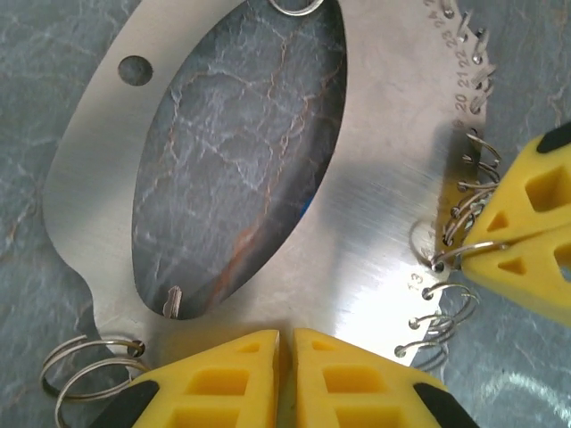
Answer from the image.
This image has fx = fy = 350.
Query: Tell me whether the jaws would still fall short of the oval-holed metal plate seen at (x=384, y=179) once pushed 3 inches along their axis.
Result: no
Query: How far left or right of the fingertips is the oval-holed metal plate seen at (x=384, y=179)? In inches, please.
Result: right by 1.3
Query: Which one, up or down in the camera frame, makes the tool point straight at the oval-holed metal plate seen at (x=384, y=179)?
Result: up
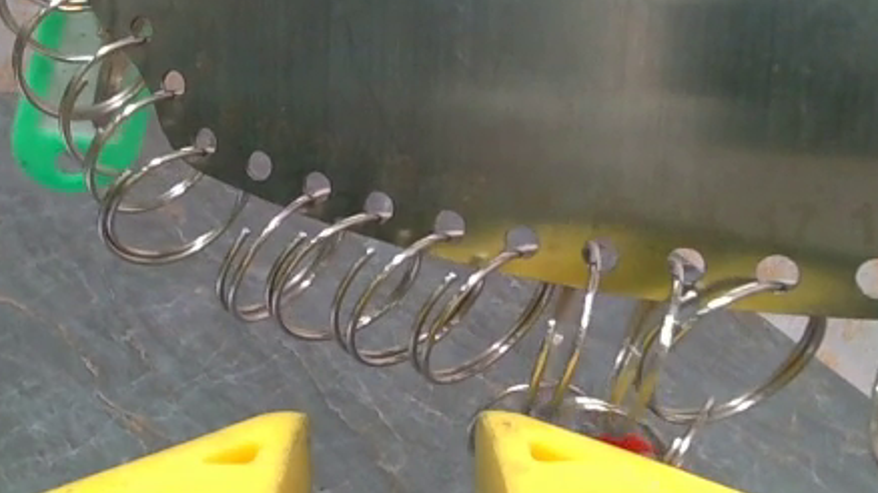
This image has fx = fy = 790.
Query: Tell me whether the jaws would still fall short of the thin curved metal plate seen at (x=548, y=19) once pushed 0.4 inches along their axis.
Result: yes
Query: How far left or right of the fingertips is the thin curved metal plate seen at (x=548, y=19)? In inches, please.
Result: right by 0.7
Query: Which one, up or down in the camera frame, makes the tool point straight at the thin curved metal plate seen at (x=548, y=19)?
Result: up
